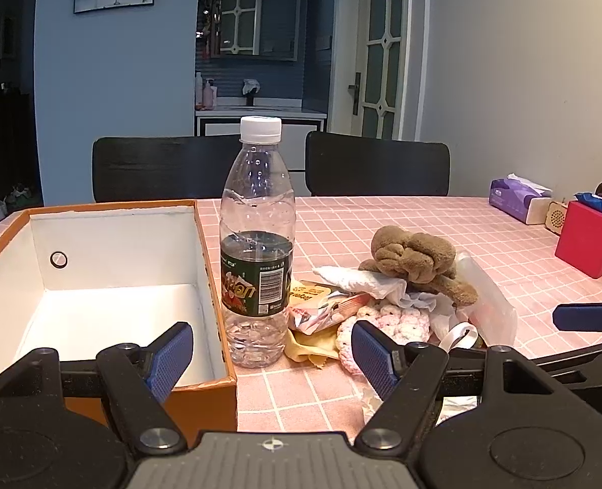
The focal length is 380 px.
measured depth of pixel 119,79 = 168 centimetres.
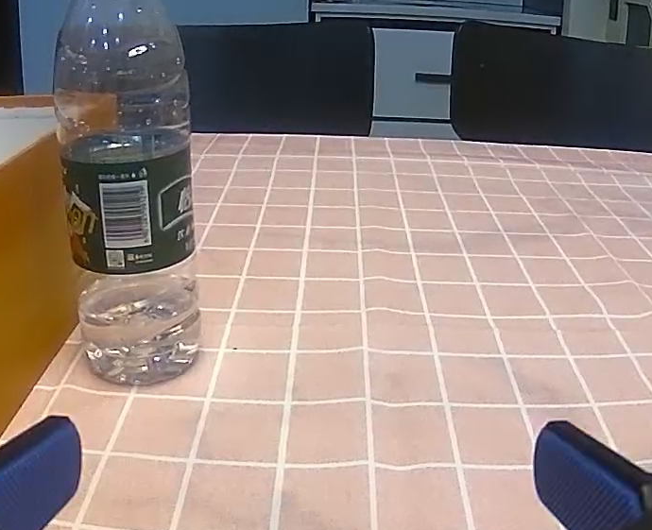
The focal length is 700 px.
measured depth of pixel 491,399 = 34 centimetres.
